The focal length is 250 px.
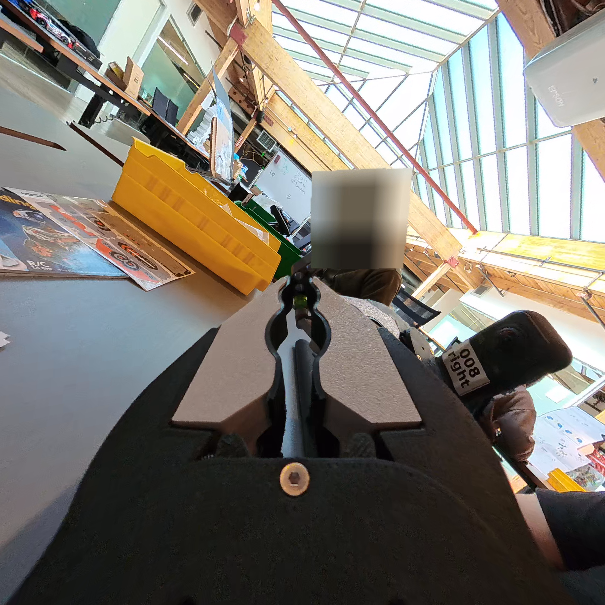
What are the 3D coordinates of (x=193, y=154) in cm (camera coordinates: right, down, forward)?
(-174.9, -237.0, 406.6)

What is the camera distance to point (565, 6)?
1.625 metres

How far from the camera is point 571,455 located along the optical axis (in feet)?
5.658

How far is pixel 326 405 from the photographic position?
70 mm

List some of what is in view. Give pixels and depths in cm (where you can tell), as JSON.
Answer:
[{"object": "grey table", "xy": [98, 343], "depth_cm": 19.0}, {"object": "green bin", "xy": [278, 229]}, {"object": "yellow bin", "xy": [196, 222], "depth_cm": 42.1}, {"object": "small brick assembly", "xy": [299, 298], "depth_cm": 13.1}]

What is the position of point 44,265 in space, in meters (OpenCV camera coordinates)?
(-0.212, -0.031, 0.208)

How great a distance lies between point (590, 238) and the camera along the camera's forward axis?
15.158ft

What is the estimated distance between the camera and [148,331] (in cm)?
23.6

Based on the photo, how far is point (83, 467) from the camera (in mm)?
130

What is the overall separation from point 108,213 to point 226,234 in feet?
0.531

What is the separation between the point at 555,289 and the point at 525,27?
16.252 ft

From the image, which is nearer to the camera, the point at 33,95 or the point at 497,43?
the point at 33,95

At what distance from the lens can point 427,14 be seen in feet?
15.175

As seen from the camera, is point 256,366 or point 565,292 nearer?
point 256,366

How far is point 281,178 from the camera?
144.15 inches

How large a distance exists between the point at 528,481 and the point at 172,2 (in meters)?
8.500

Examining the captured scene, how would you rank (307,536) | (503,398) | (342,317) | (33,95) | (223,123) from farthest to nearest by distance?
(33,95), (503,398), (223,123), (342,317), (307,536)

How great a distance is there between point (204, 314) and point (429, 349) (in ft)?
0.862
